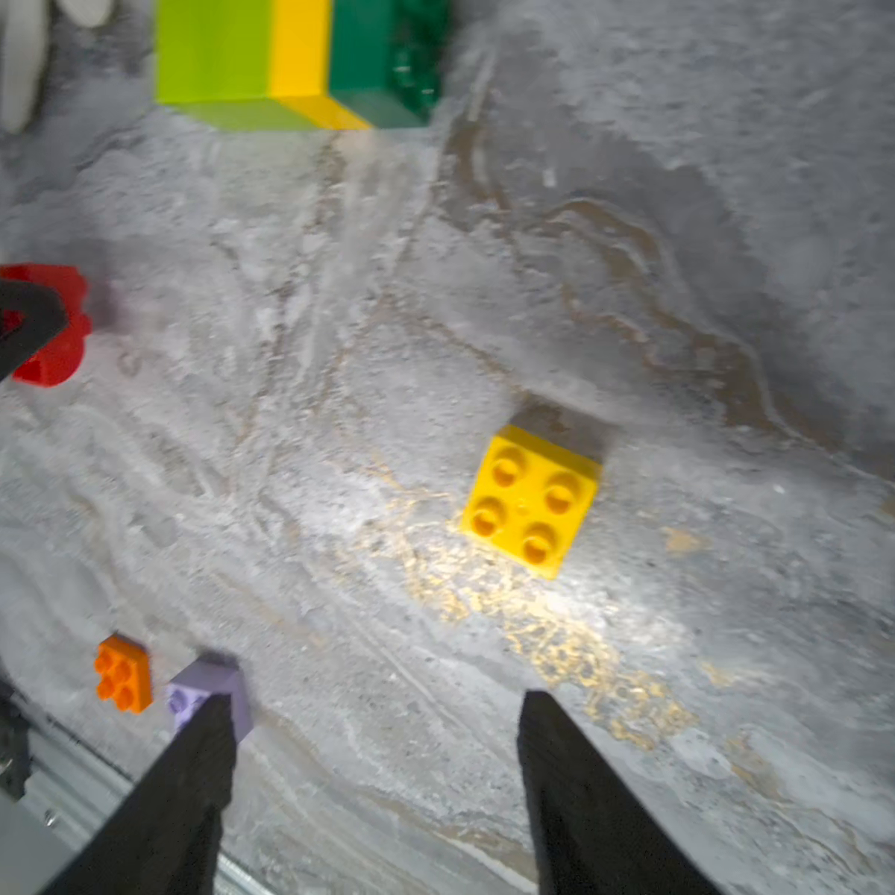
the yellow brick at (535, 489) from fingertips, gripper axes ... Right by 4.3 centimeters, then up by 1.1 centimeters, then forward by 6.1 centimeters.
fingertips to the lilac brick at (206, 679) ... 17.9 centimeters.
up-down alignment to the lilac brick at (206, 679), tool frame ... Down by 11.7 centimeters.
